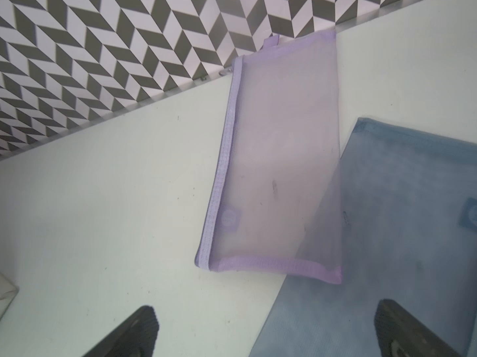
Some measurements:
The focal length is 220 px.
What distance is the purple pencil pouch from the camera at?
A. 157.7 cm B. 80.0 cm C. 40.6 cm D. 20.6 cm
D.
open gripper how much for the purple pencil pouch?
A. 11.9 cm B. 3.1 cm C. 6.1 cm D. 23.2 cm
A.
